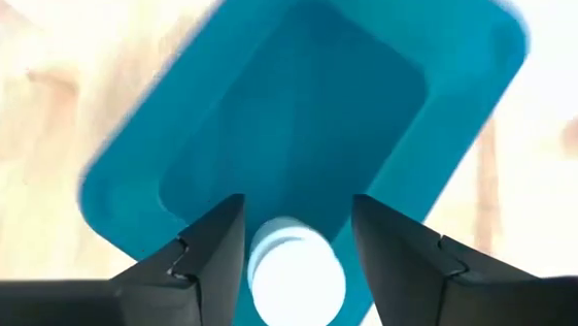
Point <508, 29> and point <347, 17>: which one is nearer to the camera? point <508, 29>
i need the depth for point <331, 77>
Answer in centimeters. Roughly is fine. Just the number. 21
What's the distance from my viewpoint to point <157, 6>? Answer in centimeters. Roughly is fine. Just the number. 21
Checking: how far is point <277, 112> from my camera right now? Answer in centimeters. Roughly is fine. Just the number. 21
